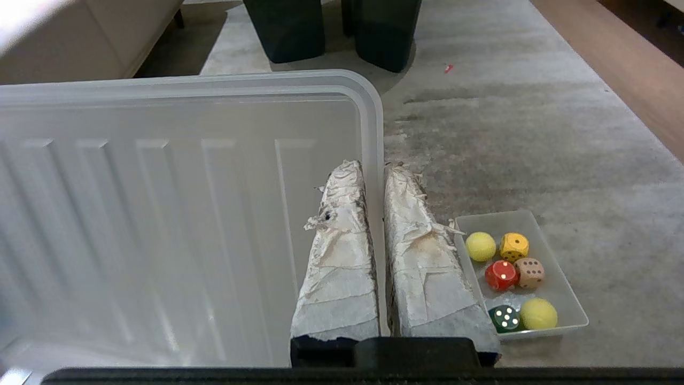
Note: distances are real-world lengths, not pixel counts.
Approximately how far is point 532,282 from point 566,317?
89mm

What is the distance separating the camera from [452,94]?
1.23 metres

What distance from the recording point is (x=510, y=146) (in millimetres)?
1045

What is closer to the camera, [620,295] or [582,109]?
[620,295]

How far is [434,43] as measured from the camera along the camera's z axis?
4.831 feet

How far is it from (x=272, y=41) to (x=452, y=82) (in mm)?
709

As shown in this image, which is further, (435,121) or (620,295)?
(435,121)

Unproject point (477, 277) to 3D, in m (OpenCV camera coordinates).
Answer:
(0.300, 0.184, 0.771)

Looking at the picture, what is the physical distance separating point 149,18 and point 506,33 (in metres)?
1.45

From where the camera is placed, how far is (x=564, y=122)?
1102 millimetres

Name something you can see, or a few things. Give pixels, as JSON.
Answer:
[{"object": "clear box", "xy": [556, 299]}]

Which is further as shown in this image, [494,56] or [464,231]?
[494,56]

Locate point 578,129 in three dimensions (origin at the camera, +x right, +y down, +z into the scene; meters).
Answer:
(0.736, -0.208, 1.076)

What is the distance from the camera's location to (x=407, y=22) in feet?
3.77

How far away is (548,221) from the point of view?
0.87 metres

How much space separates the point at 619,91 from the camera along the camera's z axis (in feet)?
3.90

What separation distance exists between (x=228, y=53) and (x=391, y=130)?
88.2 cm

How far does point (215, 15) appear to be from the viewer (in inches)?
70.48
